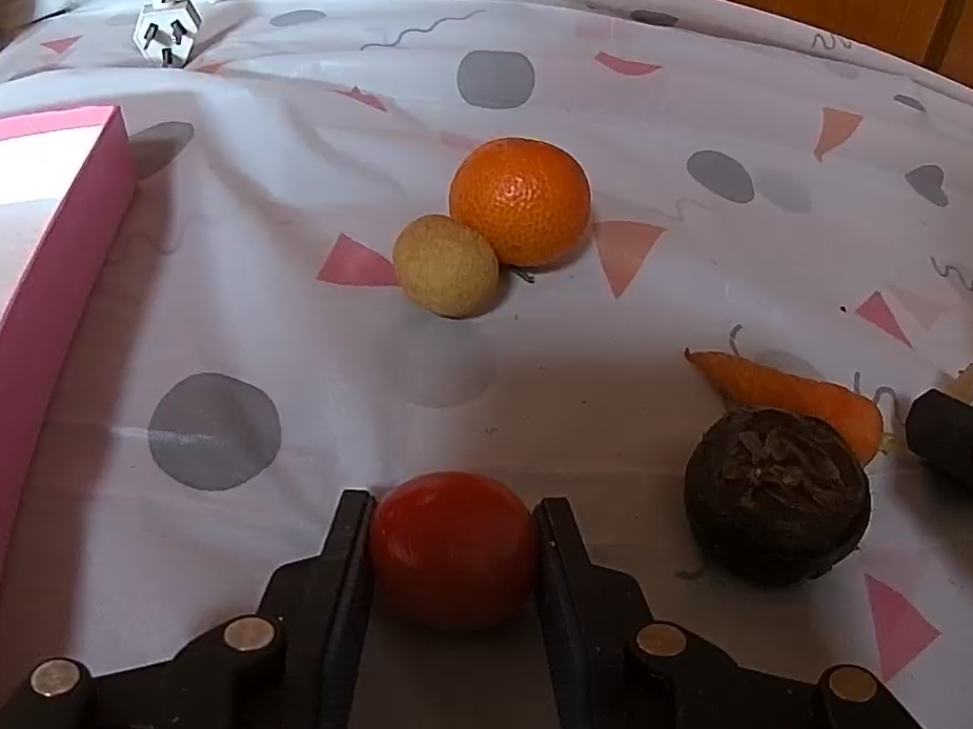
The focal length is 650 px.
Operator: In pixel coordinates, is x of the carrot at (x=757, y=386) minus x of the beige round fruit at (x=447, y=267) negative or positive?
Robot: positive
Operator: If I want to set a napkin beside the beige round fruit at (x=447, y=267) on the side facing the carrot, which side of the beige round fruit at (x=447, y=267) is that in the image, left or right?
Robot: right
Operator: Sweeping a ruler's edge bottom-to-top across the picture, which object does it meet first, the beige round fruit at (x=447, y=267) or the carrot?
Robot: the carrot
